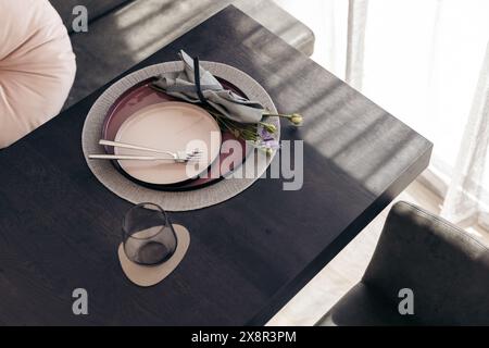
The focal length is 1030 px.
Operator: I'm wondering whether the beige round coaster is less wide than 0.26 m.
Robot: yes
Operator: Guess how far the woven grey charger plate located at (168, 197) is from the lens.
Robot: 1.88 m
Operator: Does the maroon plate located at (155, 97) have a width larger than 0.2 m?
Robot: yes
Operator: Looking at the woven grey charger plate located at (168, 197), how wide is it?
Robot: 0.36 m
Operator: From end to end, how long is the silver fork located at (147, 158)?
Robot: 0.20 m
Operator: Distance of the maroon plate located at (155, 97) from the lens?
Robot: 2.00 m
